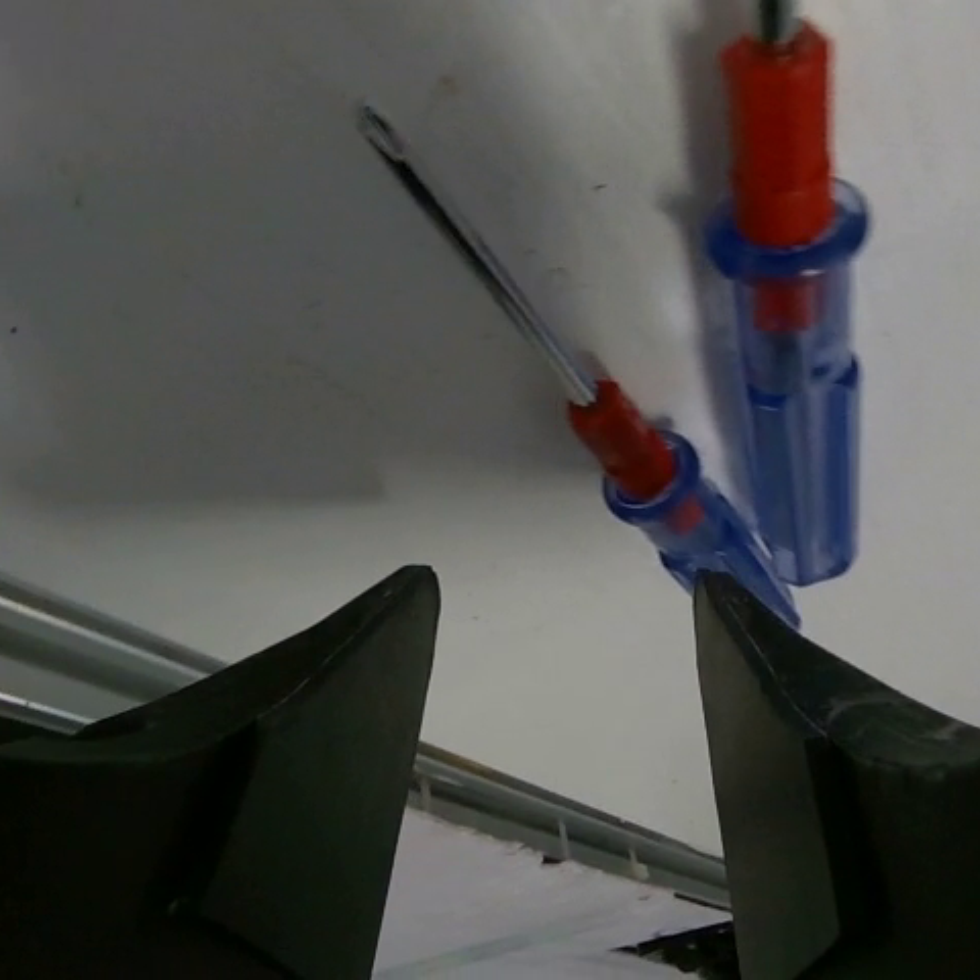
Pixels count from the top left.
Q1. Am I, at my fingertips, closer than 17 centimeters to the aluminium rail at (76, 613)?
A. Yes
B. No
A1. A

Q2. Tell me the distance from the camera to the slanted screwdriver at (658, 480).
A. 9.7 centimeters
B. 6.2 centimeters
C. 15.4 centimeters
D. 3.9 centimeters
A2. C

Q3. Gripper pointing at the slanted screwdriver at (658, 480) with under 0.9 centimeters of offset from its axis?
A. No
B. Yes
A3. A

